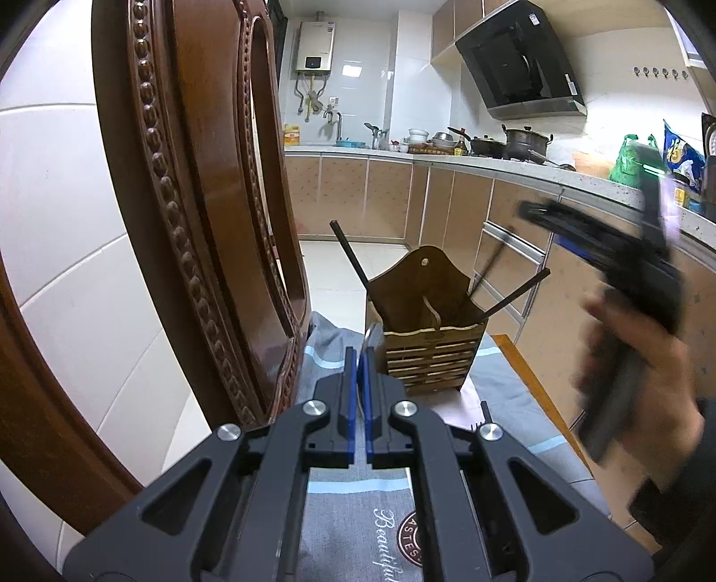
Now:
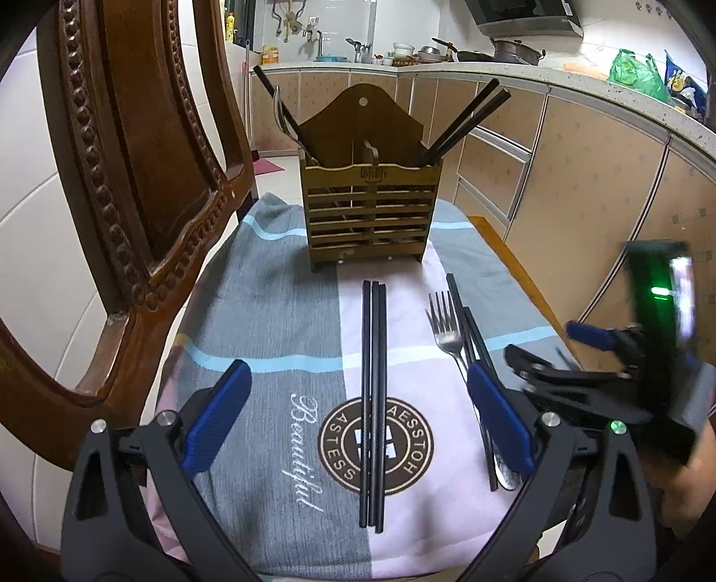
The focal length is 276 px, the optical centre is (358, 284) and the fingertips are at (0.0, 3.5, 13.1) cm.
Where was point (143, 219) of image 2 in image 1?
[257, 392]
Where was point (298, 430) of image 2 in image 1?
[382, 534]
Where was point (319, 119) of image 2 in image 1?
[386, 277]
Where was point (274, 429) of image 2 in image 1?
[363, 534]
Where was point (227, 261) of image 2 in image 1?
[297, 393]
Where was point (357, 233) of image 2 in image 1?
[414, 376]
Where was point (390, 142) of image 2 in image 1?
[442, 293]
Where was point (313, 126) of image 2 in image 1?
[380, 283]
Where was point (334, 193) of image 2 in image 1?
[402, 350]
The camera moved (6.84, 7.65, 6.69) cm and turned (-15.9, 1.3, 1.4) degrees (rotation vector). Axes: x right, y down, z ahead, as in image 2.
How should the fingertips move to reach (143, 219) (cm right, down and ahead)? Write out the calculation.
Same point in image 1: (257, 392)
Lens distortion: too large to triangulate
Estimated depth ≈ 14.8 cm
Right of the camera ≈ -15.4 cm
Down from the camera ≈ -4.6 cm
Offset = (right, down, depth) - fingertips = (-15.4, -4.6, 14.8) - (0.0, 3.5, 13.1) = (-15.4, -8.1, 1.7) cm
Is that point where the fingertips would close? no
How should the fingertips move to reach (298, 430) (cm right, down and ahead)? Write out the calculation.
Same point in image 1: (382, 534)
Lens distortion: too large to triangulate
Estimated depth ≈ 18.0 cm
Right of the camera ≈ -4.5 cm
Down from the camera ≈ 10.9 cm
Offset = (right, down, depth) - fingertips = (-4.5, 10.9, 18.0) - (0.0, 3.5, 13.1) = (-4.5, 7.4, 4.9) cm
Is that point where the fingertips would close? no
